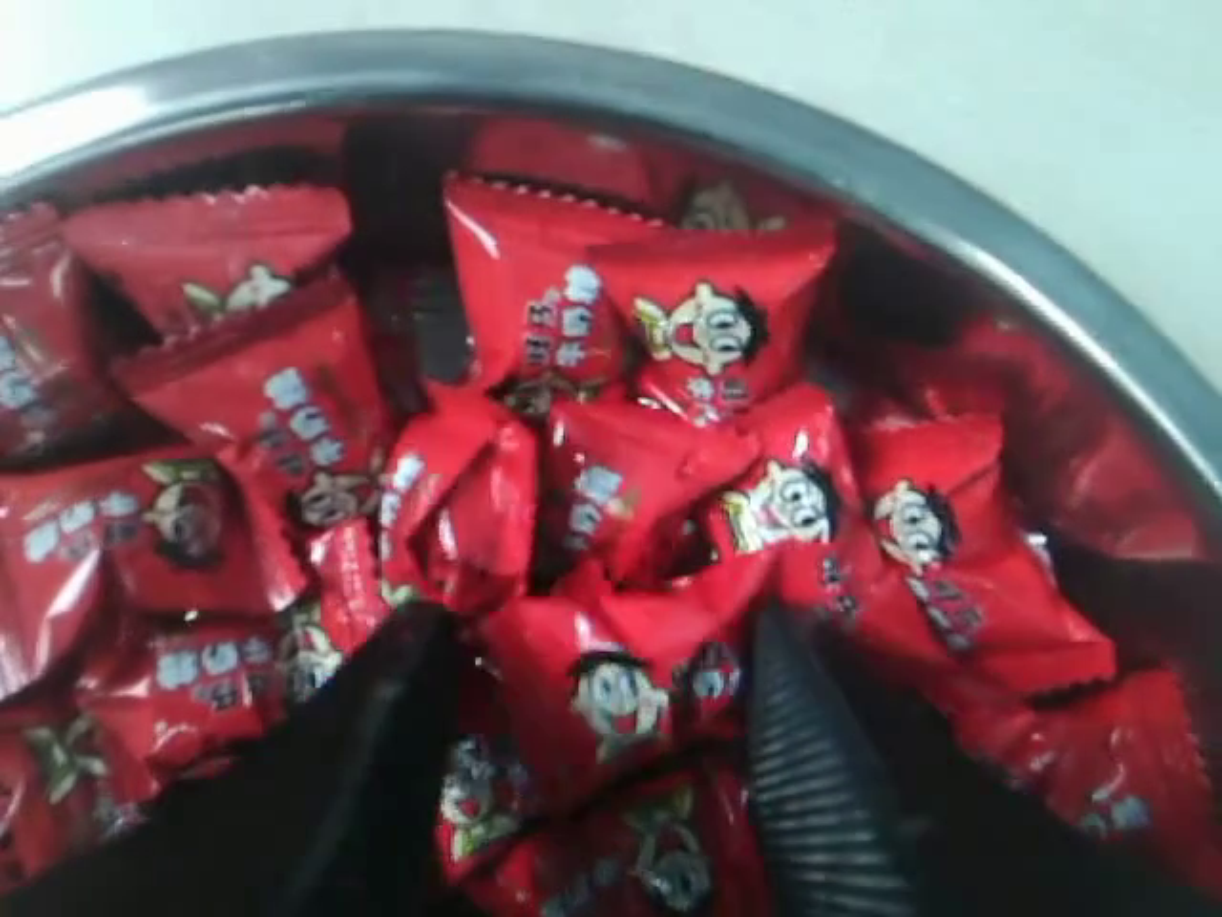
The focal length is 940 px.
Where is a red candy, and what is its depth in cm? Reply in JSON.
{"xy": [197, 258], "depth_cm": 10.8}
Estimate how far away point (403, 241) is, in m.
0.122
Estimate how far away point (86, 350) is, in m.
0.113
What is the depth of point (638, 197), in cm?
11.7
